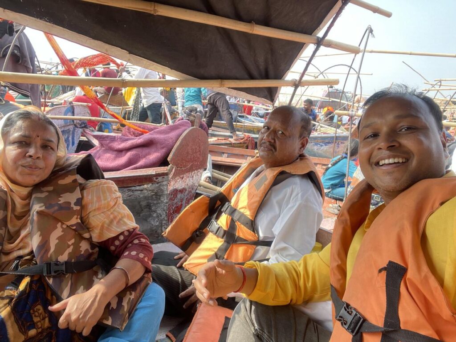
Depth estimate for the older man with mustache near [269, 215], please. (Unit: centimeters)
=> 146.1 centimeters
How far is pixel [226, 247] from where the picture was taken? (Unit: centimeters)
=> 150.3 centimeters
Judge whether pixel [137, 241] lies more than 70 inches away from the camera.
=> nope
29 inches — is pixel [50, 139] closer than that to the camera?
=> nope
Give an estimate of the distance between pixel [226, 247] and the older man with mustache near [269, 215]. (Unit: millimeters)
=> 211 millimeters
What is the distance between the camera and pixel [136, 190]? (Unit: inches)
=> 76.4 inches
